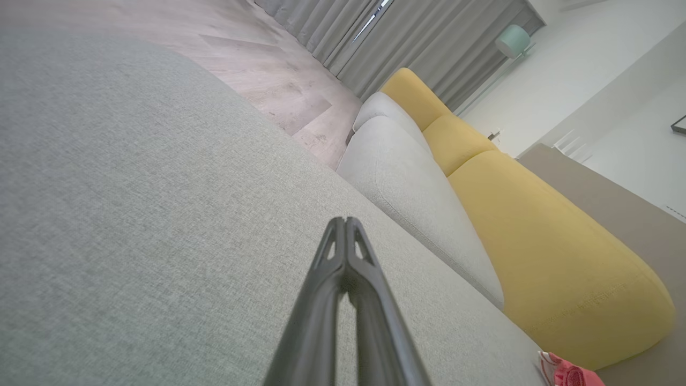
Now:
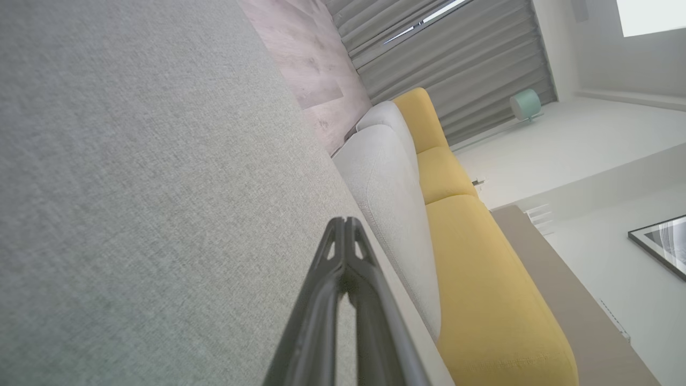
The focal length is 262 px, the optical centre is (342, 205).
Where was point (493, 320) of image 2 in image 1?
[555, 266]
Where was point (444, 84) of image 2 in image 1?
[424, 55]
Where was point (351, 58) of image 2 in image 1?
[327, 67]
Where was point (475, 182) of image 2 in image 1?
[490, 136]
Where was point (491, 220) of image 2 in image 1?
[519, 167]
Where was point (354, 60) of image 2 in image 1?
[331, 68]
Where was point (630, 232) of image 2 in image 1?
[673, 126]
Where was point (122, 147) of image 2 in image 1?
[111, 214]
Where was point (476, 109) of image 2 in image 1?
[465, 66]
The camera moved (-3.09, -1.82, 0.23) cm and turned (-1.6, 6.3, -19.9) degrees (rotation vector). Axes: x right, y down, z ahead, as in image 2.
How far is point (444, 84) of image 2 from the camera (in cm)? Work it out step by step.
In image 1: (424, 55)
Lens distortion: small
Without the rotation = (424, 55) rotated by (1.6, -6.3, 19.9) degrees = (441, 83)
Parallax in x = 441 - 444 = -3 px, too small to triangulate
Depth ~ 323.4 cm
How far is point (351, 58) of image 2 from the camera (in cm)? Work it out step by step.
In image 1: (327, 67)
Lens distortion: small
Without the rotation = (327, 67) rotated by (1.6, -6.3, 19.9) degrees = (348, 56)
Parallax in x = 348 - 351 = -3 px, too small to triangulate
Depth ~ 327.6 cm
